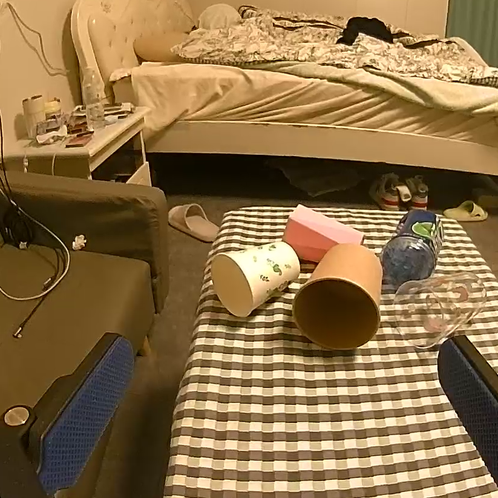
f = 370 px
Question: Is the white cup at (245, 277)'s pixel column index in the image higher than the blue bottle at (411, 252)'s?
Answer: no

Question: To tow the brown paper cup at (336, 307) toward the nearer side edge of the picture, do you pull it left?
Answer: no

Question: Is the list [the brown paper cup at (336, 307), the blue bottle at (411, 252)] already sorted by image x from largest to smallest, with x growing rightward?
Answer: no

